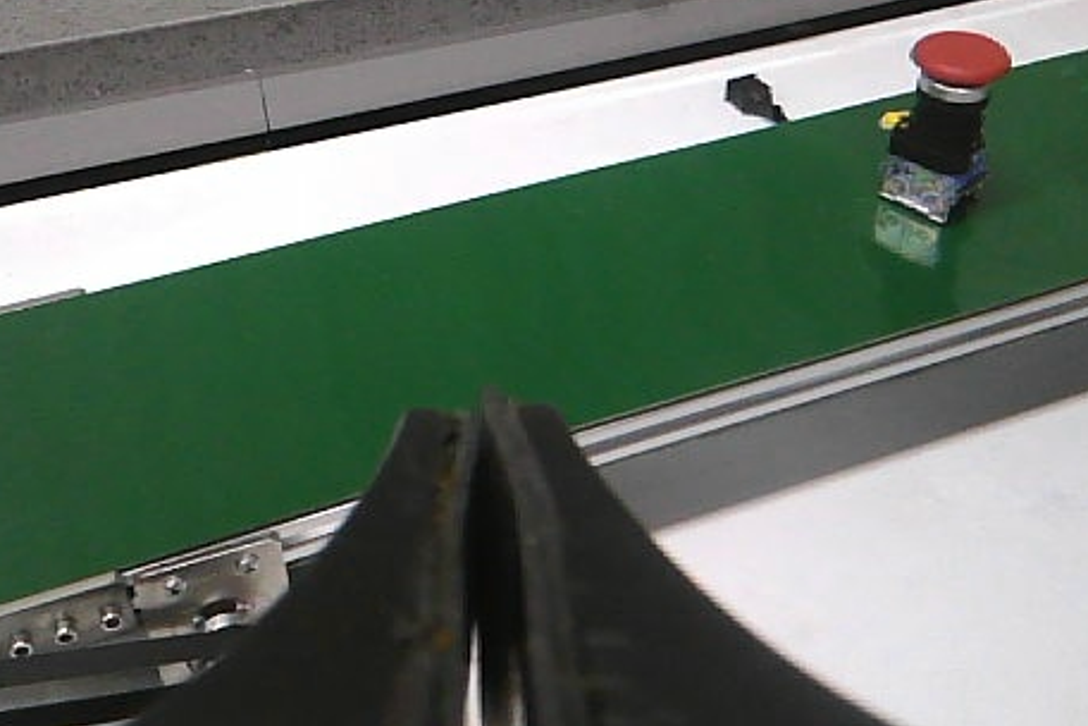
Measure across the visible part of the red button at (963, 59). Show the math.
Real size ~ 3.8 cm
Endpoints: (915, 59), (1010, 59)
Apparent size = 1010 - 915 = 95 px
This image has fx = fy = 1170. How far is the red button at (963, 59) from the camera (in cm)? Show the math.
Distance from the camera = focal length * real size / apparent size = 1170 * 3.8 / 95 = 46.8 cm
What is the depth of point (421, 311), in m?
0.484
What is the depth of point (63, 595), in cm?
38.0
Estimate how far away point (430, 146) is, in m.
0.711
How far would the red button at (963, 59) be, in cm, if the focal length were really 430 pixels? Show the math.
Distance from the camera = focal length * real size / apparent size = 430 * 3.8 / 95 = 17.2 cm
